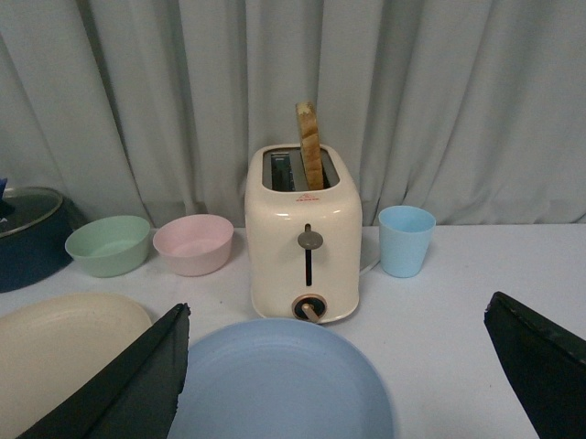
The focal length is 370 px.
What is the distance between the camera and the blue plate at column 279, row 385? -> 0.364 m
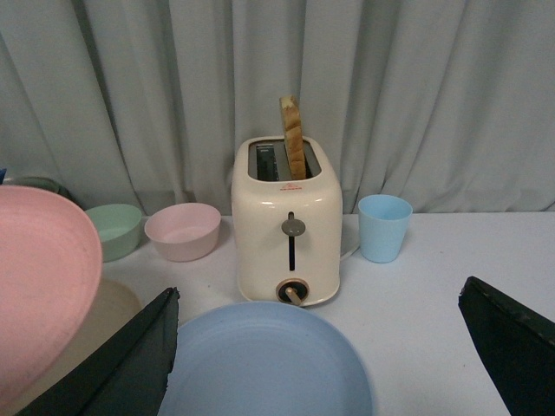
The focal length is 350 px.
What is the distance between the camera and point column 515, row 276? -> 0.484 m
